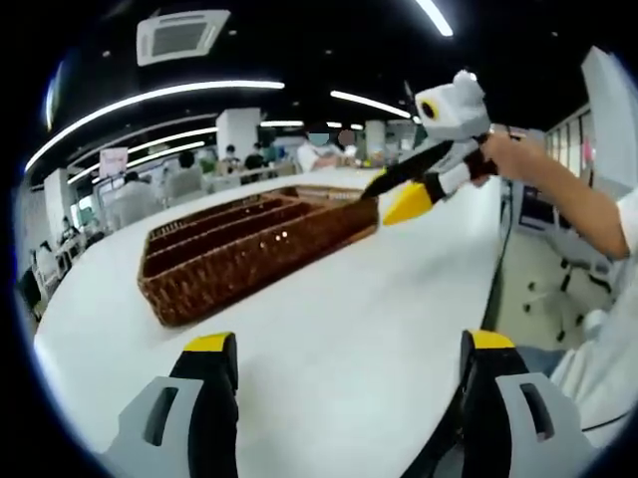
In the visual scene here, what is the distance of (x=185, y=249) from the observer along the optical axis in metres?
0.21

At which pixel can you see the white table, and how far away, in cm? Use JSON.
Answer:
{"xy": [389, 299], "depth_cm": 17.3}

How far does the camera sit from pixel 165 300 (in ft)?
0.43

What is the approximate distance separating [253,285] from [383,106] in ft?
16.11

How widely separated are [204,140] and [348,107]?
340.8 centimetres

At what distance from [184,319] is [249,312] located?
0.221ft

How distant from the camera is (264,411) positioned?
0.278ft

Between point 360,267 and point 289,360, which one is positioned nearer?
point 289,360

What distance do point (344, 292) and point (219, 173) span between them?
2992 millimetres

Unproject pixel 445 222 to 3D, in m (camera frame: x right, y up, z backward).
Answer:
(0.186, 0.041, -0.336)

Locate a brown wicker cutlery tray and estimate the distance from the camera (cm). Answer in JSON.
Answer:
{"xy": [238, 284], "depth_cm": 18.6}

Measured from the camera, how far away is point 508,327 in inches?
32.78

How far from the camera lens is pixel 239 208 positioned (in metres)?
0.33

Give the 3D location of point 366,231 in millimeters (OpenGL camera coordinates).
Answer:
(41, 21, -311)

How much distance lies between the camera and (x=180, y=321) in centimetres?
14.5

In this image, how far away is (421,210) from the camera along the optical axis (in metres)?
0.20

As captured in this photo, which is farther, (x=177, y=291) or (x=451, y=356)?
(x=177, y=291)

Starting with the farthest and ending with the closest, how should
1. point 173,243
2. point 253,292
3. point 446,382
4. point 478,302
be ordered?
point 173,243 > point 253,292 > point 478,302 > point 446,382

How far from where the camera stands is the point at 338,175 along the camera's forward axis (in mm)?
1009
